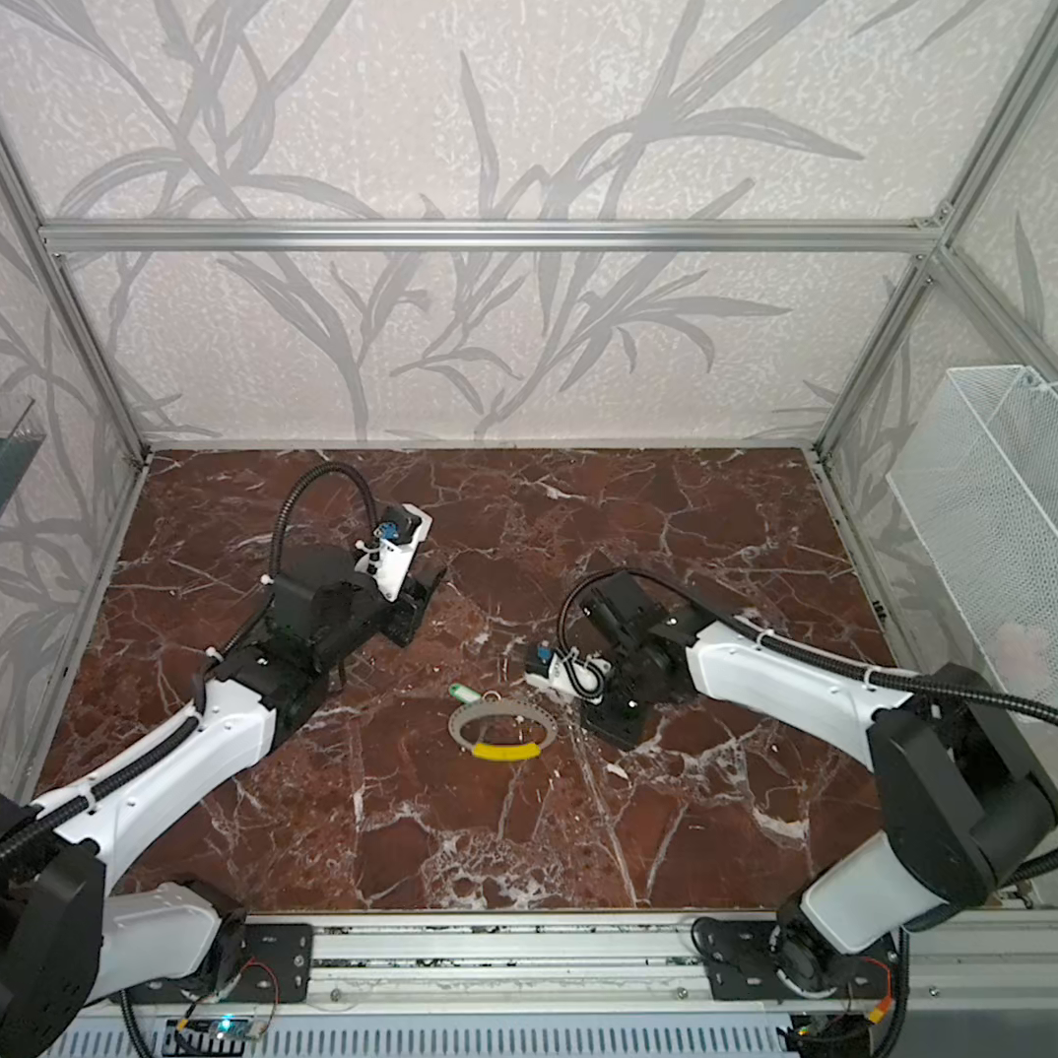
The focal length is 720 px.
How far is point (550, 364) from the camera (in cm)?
116.3
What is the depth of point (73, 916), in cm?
41.1
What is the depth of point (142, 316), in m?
1.078
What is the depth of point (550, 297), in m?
1.069
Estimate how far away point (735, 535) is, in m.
1.128
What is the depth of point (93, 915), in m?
0.430
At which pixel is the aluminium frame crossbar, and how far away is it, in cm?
(60, 235), 95.1 cm
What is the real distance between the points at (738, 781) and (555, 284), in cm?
70.8
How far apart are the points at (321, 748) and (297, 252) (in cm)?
66.4
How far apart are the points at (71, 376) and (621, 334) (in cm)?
83.6
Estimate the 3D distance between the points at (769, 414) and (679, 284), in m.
0.332
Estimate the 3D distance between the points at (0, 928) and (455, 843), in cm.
50.6
